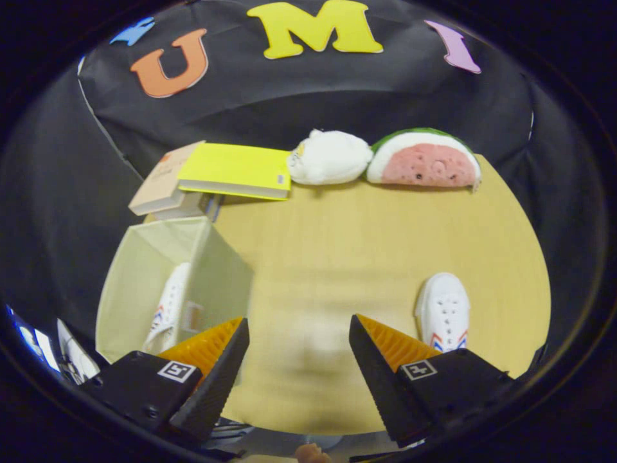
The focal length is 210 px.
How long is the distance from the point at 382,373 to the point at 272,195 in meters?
0.43

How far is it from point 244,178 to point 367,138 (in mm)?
418

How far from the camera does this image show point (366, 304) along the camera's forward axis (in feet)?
0.97

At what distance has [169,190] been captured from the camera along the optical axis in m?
0.38

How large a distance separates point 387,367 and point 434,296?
0.754 feet

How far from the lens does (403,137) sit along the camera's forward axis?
35.4 cm

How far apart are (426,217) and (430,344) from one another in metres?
0.29

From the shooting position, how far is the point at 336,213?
1.398 feet

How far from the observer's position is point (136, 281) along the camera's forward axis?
0.27 m

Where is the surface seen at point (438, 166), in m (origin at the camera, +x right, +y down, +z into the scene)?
(0.273, -0.158, 0.352)

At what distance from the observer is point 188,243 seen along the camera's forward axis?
0.30 m

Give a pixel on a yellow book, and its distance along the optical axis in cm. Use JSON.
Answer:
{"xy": [236, 170], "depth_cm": 43.4}

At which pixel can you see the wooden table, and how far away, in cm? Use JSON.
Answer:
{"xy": [332, 244], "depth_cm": 37.8}

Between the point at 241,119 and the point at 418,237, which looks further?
the point at 241,119

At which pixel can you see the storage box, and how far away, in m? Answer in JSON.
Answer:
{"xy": [221, 279], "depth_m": 0.263}

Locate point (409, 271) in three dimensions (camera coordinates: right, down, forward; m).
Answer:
(0.173, 0.076, 0.320)

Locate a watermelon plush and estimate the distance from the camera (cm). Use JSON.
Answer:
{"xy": [425, 161], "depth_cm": 35.3}

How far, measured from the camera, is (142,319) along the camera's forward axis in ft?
0.83

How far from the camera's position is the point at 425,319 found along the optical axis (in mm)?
243

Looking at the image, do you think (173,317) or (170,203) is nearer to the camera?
(173,317)

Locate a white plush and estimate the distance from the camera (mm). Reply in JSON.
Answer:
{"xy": [330, 157], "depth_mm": 398}

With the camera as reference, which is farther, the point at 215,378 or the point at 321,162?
the point at 321,162
